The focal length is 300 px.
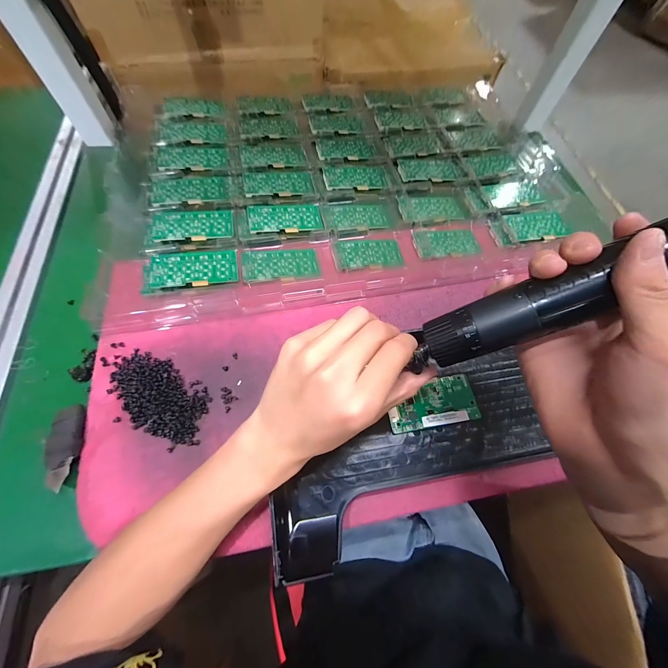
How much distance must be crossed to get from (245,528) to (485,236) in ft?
1.52

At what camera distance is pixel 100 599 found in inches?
8.16

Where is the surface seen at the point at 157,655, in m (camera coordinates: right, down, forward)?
(-0.124, 0.228, 0.210)

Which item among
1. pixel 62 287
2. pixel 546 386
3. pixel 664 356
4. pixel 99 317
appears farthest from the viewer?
pixel 62 287

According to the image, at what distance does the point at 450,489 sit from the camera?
28.7 centimetres

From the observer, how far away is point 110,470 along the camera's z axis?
272 millimetres

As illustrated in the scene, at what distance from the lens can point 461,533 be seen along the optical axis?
0.42 metres

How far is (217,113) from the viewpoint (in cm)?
49.6

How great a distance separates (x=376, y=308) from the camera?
366mm

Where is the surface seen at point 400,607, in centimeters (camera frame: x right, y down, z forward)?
(7.6, 31.4, 34.1)

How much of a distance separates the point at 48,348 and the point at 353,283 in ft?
1.17

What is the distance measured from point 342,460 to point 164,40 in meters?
0.97

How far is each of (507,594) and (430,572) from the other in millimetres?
99

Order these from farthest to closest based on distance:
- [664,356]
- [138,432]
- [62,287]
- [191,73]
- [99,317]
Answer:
[191,73] → [62,287] → [99,317] → [138,432] → [664,356]

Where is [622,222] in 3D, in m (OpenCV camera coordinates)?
(0.170, -0.066, 0.175)

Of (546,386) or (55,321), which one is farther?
(55,321)

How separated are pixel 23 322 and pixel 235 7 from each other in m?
0.81

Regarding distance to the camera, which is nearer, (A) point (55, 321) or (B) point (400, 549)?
(A) point (55, 321)

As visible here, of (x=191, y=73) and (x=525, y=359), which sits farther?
(x=191, y=73)

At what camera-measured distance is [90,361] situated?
1.053ft

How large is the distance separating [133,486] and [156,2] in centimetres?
94.3

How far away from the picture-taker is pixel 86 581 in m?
0.22

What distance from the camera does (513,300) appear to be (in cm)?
17.4
